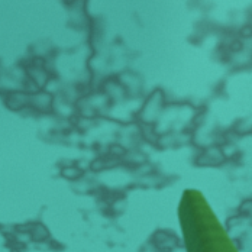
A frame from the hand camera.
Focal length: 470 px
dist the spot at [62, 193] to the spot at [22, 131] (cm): 4.0
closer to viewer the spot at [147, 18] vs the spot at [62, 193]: spot at [147, 18]
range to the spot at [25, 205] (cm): 23.3
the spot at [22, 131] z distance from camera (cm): 21.0
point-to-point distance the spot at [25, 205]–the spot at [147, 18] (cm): 11.0
